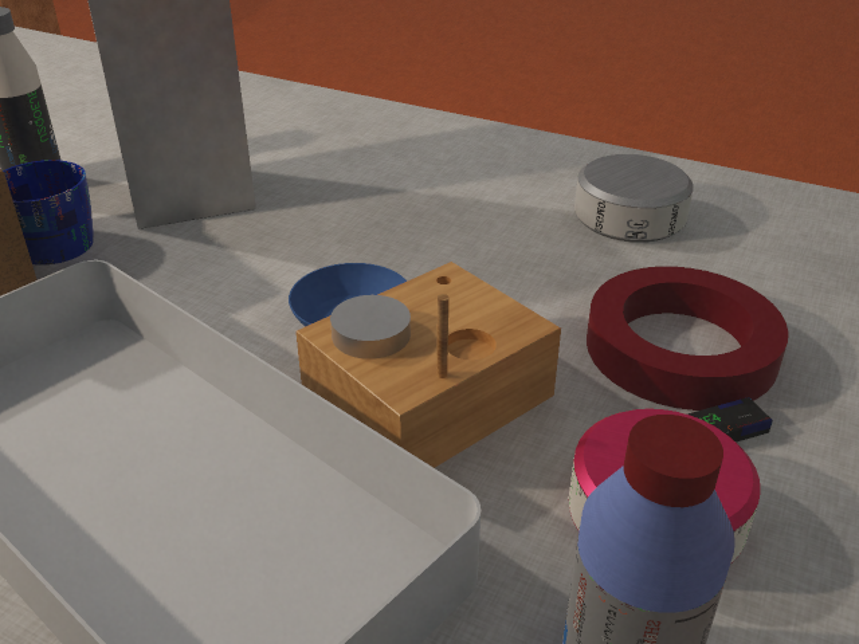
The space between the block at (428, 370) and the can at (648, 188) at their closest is 159 mm.
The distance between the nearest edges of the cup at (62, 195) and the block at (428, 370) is 231 mm.
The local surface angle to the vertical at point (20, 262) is 0°.
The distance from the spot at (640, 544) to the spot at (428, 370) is 177 mm.
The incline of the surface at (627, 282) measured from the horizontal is 0°.
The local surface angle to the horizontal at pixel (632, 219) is 90°.
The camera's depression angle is 35°.
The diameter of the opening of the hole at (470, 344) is 27 mm.
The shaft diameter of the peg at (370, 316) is 42 mm.
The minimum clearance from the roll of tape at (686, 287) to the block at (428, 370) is 37 mm.
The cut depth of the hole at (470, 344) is 7 mm.
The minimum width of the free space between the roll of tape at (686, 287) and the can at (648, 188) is 68 mm.
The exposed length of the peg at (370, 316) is 12 mm.
